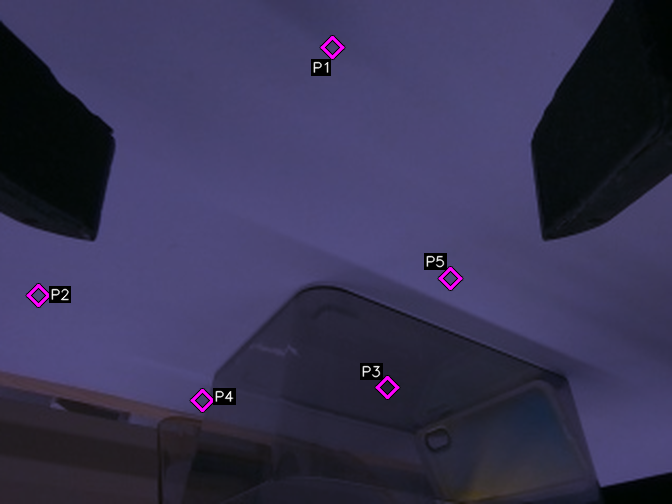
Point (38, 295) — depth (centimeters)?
approximately 27.3 centimetres
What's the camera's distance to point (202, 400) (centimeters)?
approximately 38.4 centimetres
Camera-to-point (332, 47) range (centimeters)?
approximately 14.9 centimetres
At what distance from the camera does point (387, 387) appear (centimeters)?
approximately 22.9 centimetres
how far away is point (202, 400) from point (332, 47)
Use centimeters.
approximately 32.1 centimetres
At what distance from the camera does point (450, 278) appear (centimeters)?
approximately 24.0 centimetres
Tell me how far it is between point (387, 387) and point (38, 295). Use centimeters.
approximately 20.7 centimetres
